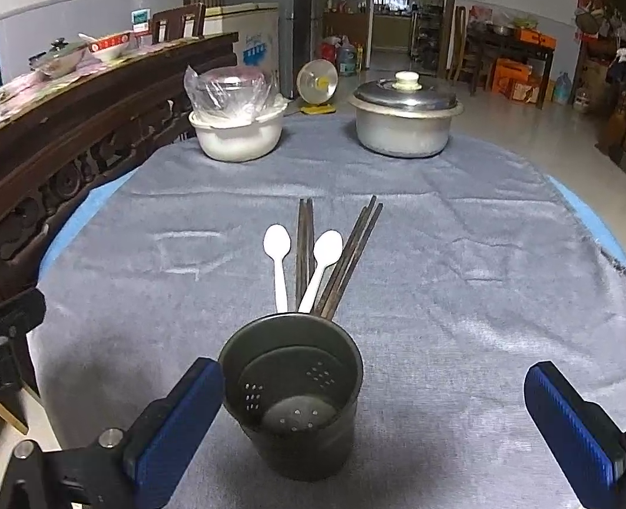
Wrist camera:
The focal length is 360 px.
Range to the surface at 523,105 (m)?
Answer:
The surface at 523,105 sits 3.218 m from the camera.
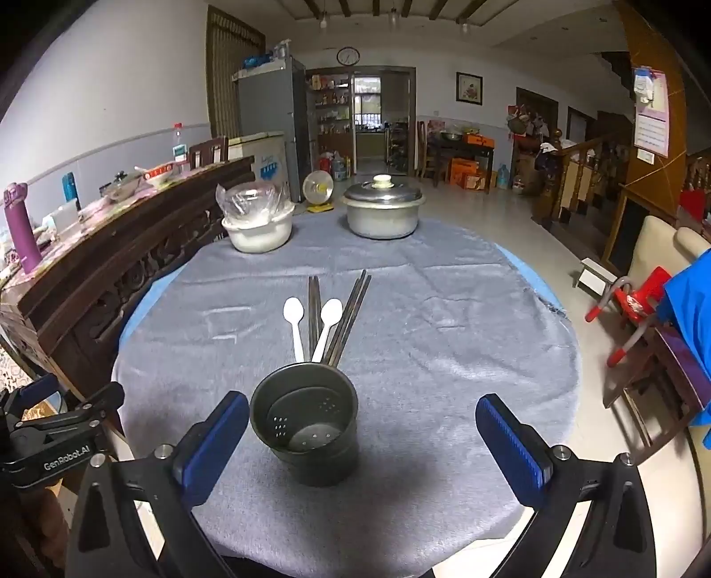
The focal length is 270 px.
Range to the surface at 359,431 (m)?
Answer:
The surface at 359,431 sits 0.268 m from the camera.
